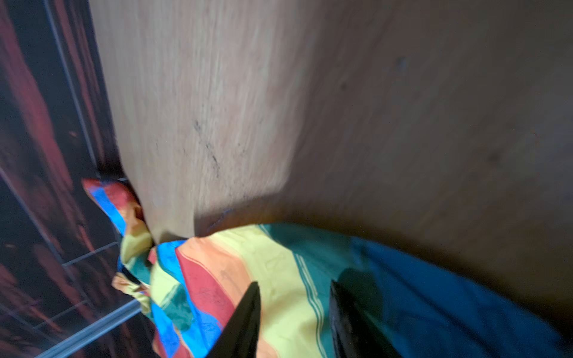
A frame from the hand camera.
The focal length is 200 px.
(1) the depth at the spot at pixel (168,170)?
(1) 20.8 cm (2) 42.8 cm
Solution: 1
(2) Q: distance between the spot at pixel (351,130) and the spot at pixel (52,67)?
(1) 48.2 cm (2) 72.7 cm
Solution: 1
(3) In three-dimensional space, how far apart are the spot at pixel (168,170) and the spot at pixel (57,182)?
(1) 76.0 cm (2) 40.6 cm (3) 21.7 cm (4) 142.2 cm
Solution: 2
